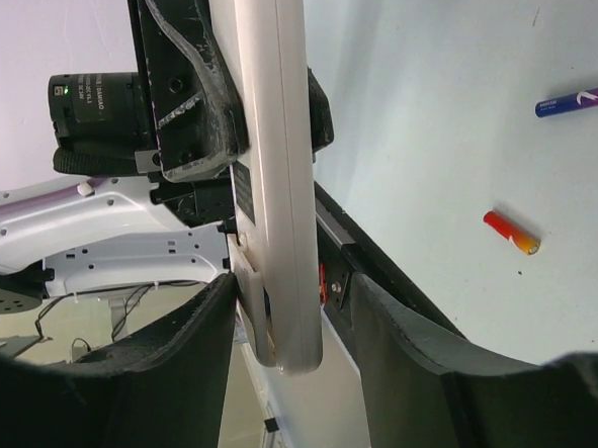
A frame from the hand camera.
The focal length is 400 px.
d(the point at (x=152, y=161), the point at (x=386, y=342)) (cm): 13.8
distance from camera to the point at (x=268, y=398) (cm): 90.5
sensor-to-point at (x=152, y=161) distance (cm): 18.1
